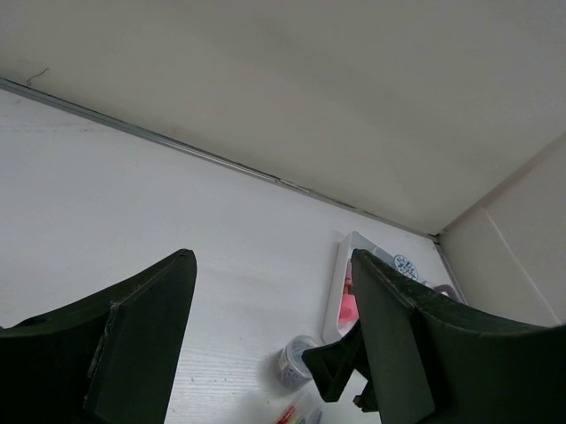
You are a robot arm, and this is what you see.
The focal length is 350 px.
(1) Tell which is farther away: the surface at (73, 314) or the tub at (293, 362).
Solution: tub at (293, 362)
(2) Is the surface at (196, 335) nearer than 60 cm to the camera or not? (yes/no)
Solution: yes
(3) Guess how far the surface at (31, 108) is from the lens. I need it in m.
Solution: 0.556
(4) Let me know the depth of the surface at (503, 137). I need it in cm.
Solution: 79.1
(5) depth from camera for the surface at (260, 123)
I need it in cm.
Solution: 69.0
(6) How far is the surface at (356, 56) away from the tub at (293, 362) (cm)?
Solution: 51.3
